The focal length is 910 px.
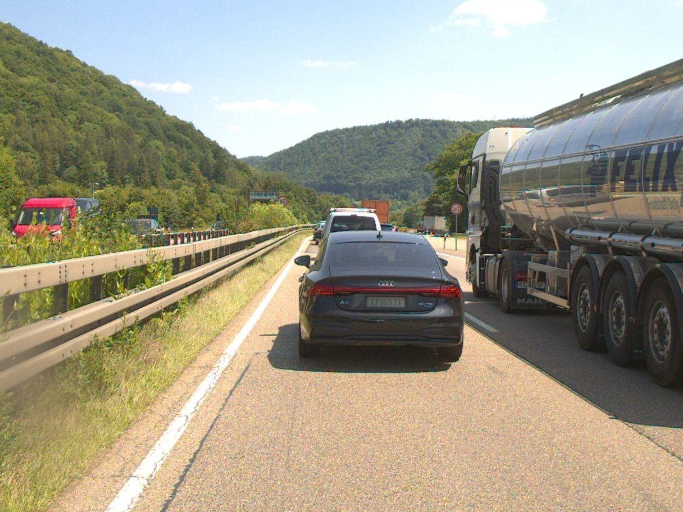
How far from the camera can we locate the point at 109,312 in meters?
8.35

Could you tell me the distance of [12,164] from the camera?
7282 cm

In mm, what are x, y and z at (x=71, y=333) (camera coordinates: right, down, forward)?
(-2089, 572, 7056)

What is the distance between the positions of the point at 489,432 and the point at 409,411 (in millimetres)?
875

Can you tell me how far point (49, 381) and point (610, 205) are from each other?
7237mm

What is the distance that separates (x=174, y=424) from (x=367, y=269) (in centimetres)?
312

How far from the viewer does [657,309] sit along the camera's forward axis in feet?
30.7

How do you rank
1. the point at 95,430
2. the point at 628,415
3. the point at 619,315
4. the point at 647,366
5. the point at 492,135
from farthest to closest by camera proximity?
1. the point at 492,135
2. the point at 619,315
3. the point at 647,366
4. the point at 628,415
5. the point at 95,430

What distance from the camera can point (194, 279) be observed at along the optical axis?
1384 centimetres

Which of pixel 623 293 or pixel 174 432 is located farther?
pixel 623 293

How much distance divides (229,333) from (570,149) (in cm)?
546

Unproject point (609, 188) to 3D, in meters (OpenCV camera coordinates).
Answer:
(3.33, -0.80, 11.25)

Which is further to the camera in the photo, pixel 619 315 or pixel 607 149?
pixel 607 149

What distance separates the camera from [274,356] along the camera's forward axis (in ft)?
33.9

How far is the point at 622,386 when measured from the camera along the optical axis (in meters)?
8.79

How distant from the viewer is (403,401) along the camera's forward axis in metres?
7.84

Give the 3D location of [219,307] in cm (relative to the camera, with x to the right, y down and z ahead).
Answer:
(-192, 77, 1433)

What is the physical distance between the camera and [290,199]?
6134cm

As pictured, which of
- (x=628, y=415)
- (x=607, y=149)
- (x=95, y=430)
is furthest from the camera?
(x=607, y=149)

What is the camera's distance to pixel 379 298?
9.35 meters

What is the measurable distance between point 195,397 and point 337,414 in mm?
1496

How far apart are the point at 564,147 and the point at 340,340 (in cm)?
599

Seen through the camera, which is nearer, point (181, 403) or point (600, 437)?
point (600, 437)
